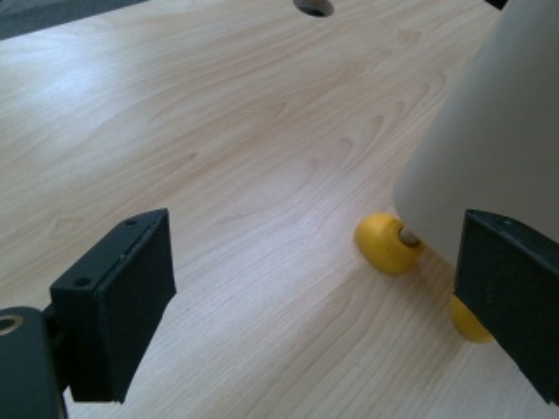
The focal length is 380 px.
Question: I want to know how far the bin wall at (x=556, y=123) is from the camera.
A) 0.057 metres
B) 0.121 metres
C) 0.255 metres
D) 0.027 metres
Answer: B) 0.121 metres

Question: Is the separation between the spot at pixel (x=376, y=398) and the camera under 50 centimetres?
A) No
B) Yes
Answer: B) Yes

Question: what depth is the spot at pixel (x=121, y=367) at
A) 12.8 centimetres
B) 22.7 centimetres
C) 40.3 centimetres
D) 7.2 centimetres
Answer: D) 7.2 centimetres

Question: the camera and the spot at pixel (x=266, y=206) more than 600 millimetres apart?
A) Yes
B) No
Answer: B) No

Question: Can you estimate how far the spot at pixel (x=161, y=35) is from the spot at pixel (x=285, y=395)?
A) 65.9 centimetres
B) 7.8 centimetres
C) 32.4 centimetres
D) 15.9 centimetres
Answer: C) 32.4 centimetres

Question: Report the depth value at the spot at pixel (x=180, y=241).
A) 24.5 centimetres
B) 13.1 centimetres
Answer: A) 24.5 centimetres

